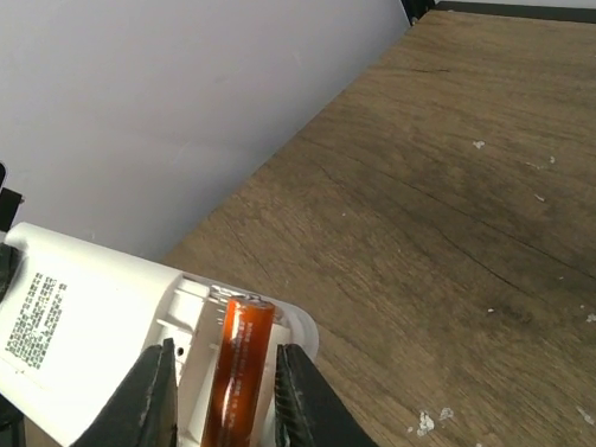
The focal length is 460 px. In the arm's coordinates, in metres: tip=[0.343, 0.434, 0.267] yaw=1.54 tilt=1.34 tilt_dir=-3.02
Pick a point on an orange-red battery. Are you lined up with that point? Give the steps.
Orange-red battery: at (248, 321)
Spot straight below the gripper: (244, 373)
Gap right in the picture ≈ 0.005 m
Gap up in the picture ≈ 0.007 m
Picture right, in the arm's axes = (cos(yaw), sin(yaw)) = (cos(1.54), sin(1.54)) = (0.031, 1.000)
Picture up, in the arm's axes = (-sin(yaw), cos(yaw)) = (-1.000, 0.031)
Move = gap right × picture right + gap up × picture up = 0.005 × (0.031, 1.000) + 0.007 × (-1.000, 0.031) = (-0.007, 0.005) m
Goal = tip + move = (0.343, 0.434) + (-0.007, 0.005) = (0.336, 0.439) m
Length of the move = √((-0.007)² + 0.005²) = 0.009 m
Lined up (within 0.02 m)? 0.009 < 0.02, so yes
